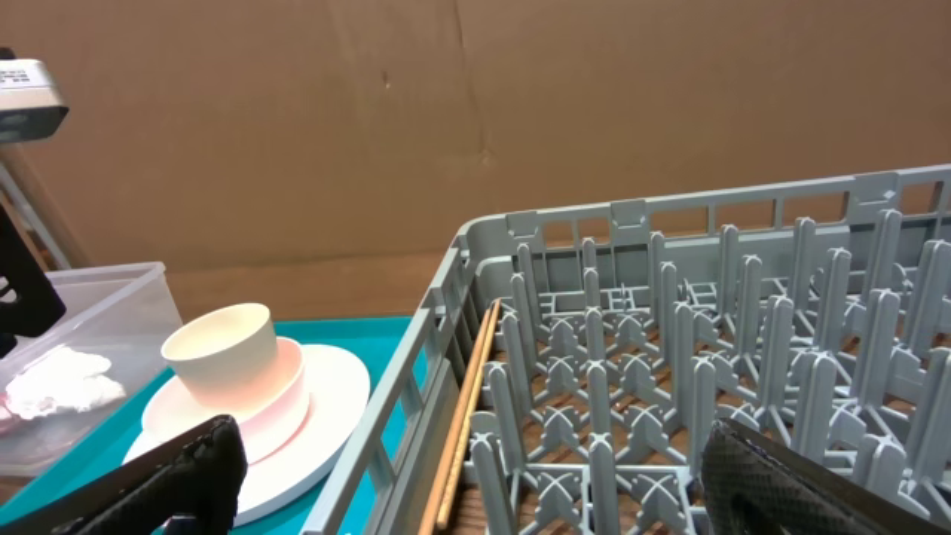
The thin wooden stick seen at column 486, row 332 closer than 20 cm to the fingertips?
nope
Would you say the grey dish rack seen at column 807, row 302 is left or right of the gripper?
right
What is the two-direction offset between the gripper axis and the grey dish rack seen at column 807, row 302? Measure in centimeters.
26.8 cm to the right; 11.5 cm down
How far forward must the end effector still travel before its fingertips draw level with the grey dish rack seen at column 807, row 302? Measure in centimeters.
26.6 cm
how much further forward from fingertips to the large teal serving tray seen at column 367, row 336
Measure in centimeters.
34.6 cm
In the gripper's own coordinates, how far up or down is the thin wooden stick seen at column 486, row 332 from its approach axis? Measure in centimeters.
15.8 cm down
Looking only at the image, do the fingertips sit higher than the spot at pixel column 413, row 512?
yep
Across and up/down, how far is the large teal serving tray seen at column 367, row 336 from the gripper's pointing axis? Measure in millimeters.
108 mm to the left; 200 mm down
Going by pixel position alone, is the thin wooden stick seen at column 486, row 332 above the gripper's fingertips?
yep
